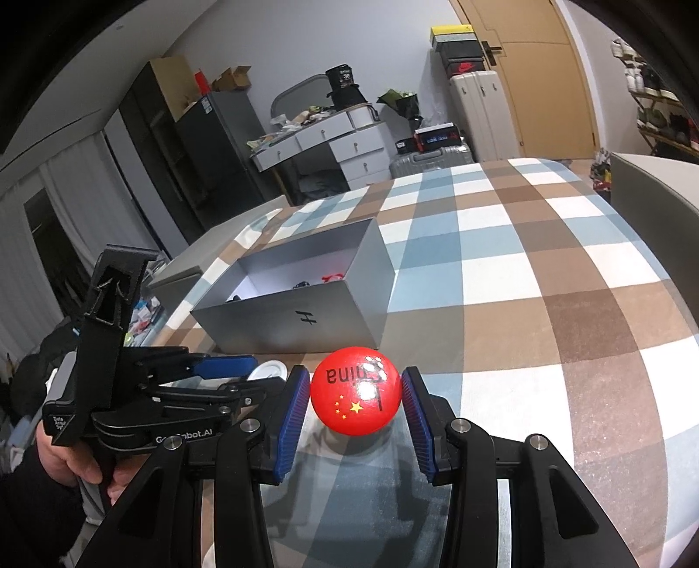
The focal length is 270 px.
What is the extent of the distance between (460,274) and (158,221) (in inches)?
130.24

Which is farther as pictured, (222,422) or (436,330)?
(436,330)

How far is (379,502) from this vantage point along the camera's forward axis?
0.110 m

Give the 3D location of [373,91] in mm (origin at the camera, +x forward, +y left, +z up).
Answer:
(1565, -124, 1589)

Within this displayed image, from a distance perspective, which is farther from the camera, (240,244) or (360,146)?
(360,146)

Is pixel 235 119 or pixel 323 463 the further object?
pixel 235 119

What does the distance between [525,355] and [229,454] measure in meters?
0.162

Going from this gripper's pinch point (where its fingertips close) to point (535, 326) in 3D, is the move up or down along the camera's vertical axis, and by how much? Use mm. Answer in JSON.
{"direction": "up", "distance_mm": 21}

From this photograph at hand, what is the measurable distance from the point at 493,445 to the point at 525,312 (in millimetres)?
129

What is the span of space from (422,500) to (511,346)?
0.351 ft

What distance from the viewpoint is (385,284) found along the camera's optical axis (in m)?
0.227

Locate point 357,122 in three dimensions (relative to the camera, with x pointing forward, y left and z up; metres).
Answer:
(1.416, -0.005, 1.134)

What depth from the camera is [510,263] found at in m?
0.210

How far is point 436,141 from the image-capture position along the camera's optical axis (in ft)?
3.884

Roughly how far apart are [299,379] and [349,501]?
0.077 metres

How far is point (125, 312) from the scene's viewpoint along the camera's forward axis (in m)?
0.091

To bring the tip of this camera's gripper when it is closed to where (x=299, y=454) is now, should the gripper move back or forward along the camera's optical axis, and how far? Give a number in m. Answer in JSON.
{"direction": "forward", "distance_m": 0.019}

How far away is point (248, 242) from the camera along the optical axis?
57.8 centimetres

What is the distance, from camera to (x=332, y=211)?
531 mm

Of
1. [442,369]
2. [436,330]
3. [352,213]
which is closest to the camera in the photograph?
[442,369]

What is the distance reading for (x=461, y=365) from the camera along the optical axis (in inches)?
6.17

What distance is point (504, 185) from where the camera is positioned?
342 mm

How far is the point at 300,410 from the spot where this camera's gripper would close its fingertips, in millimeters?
39

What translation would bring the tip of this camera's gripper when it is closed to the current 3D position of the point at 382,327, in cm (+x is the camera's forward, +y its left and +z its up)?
(7.9, -1.9, 1.8)

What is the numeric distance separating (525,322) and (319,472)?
16.4cm

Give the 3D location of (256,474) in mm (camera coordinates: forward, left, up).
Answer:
(61, 28, -48)

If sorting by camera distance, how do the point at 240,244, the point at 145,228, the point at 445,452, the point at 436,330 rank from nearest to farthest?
1. the point at 445,452
2. the point at 436,330
3. the point at 240,244
4. the point at 145,228
